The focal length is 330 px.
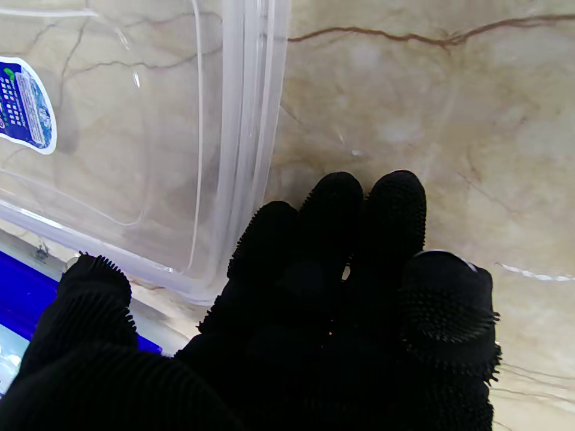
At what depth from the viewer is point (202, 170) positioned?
123 mm

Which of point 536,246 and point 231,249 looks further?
point 231,249

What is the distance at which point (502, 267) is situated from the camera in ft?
0.36

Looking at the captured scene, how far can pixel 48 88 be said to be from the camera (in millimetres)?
125

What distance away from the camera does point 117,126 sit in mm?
124

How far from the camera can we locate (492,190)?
0.322ft

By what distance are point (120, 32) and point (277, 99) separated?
0.06m

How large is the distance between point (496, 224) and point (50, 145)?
179 millimetres

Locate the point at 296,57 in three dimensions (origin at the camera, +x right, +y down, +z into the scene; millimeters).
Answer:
(2, -45, 95)

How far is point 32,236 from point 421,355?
215 mm

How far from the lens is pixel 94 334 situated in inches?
3.05

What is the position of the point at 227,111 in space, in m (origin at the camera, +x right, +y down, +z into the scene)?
(-0.020, -0.035, 0.109)

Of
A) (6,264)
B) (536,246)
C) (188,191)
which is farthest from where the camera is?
(6,264)

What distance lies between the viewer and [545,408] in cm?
13.3

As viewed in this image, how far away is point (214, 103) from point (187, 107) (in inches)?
0.44

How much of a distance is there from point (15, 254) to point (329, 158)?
21.6 cm

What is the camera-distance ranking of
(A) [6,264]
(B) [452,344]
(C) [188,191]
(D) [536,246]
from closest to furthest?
(B) [452,344]
(D) [536,246]
(C) [188,191]
(A) [6,264]

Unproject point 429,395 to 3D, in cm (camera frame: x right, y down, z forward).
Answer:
(3.2, 4.1, 7.7)

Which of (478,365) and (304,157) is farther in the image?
(304,157)

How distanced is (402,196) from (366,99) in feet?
0.10

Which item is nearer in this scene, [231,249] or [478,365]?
[478,365]

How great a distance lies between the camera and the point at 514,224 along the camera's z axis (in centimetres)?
10.1

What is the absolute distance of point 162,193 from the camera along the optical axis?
0.14 metres
